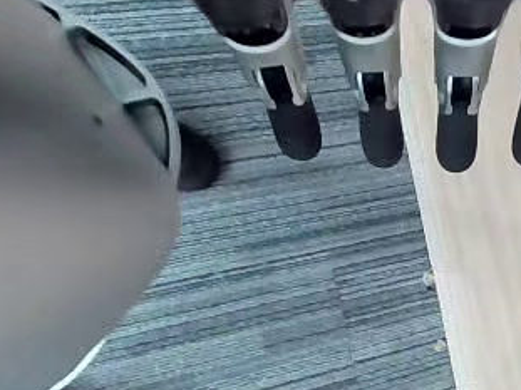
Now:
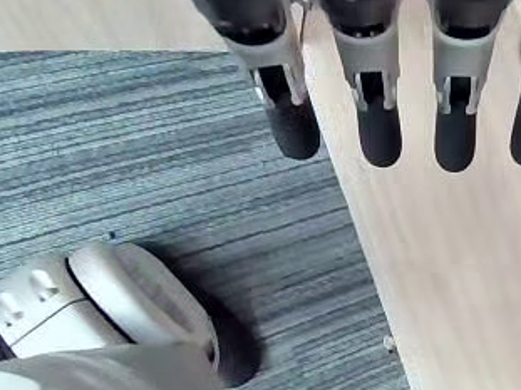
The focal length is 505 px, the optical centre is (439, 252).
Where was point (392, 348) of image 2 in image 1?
[431, 285]
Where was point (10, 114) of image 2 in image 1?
out of view
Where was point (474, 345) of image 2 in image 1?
[515, 290]
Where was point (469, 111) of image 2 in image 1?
on the gripper
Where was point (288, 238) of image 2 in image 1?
[341, 159]
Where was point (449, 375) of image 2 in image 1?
[487, 316]
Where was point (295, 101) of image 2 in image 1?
on the gripper
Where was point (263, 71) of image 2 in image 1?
on the gripper
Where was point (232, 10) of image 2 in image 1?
on the gripper
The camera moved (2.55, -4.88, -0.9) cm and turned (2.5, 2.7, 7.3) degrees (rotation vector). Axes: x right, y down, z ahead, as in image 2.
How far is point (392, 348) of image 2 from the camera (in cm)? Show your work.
In image 1: (431, 285)
Lens distortion: small
Corrected for the turn = (431, 285) rotated by (-2.5, -2.7, -7.3) degrees = (413, 309)
Shift in y = 309 − 348 = -39 px
Pixels from centre = 309 − 252 = 57 px
Depth = (focal length × move down − pixels from centre × move ahead) ÷ shift = (505 × (-4.88) − 57 × (-0.9)) ÷ (-39) = (-2464.4 − (-51.3)) ÷ (-39) = -2413.1 ÷ (-39) = 61.9 cm
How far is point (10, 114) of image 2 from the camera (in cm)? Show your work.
In image 1: out of view, so can't triangulate
Depth ≈ 52.1 cm
